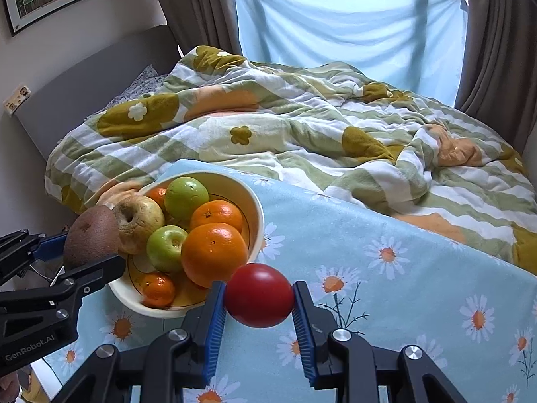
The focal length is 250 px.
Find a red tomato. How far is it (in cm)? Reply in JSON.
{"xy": [259, 296], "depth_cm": 10.4}
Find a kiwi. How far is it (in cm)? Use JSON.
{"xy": [93, 234], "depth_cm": 14.3}
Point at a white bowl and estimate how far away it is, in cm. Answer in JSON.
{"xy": [221, 186], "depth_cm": 31.5}
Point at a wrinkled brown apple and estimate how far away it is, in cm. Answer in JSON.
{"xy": [137, 215], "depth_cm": 25.0}
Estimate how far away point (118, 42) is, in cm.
89.7
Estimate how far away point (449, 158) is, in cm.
55.5
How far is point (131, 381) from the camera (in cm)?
6.3
